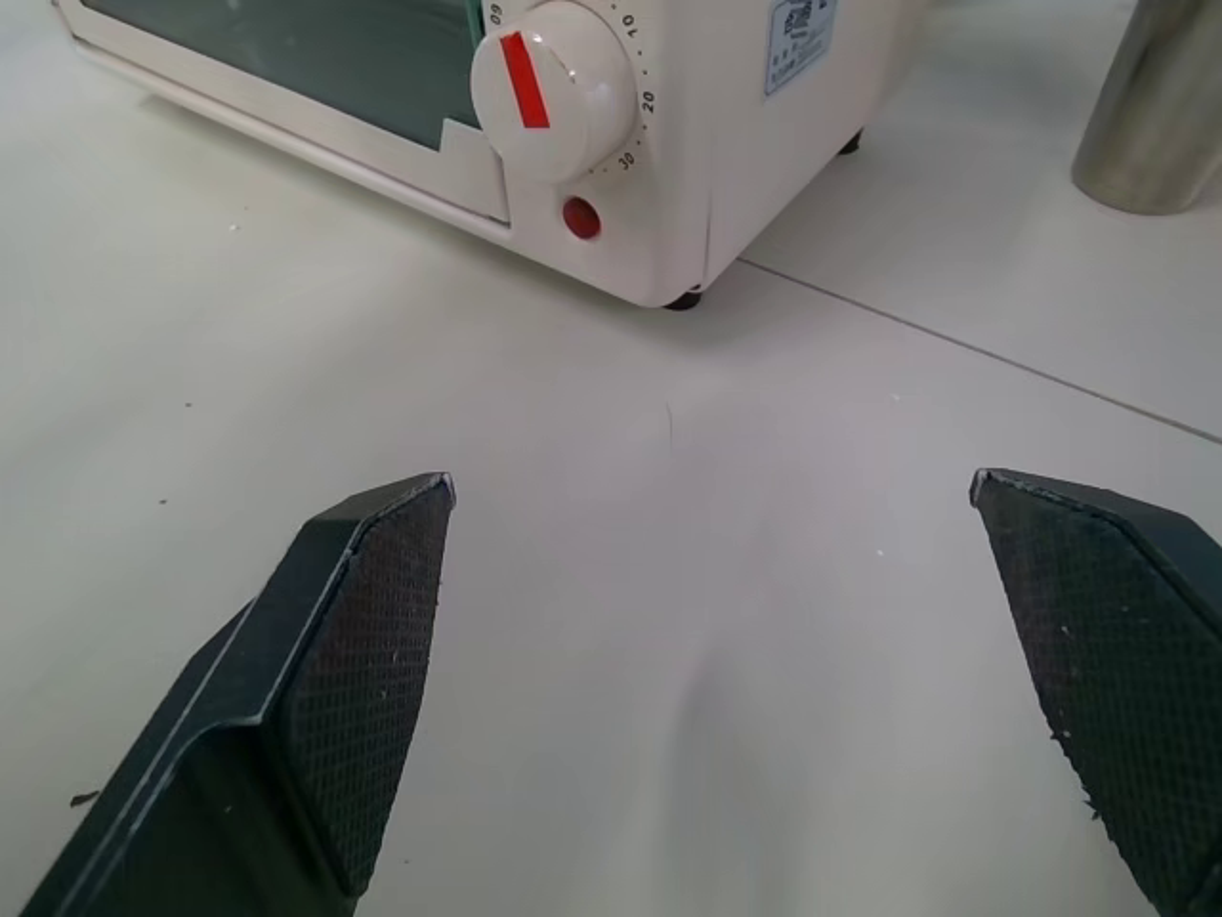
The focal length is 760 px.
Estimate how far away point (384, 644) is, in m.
0.076
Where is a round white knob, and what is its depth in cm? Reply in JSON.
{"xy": [550, 90], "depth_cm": 17.4}
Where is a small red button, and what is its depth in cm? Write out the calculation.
Pixel: (583, 218)
Endpoints: (565, 202), (598, 236)
Apparent size = √((598 − 565)² + (236 − 202)²) = 47 px
True size ≈ 1.3 cm
Distance from the camera = focal length × true size ÷ apparent size = 760 × 1.3 ÷ 47 = 21.0 cm
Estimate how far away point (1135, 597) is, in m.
0.070
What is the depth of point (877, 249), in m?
0.268
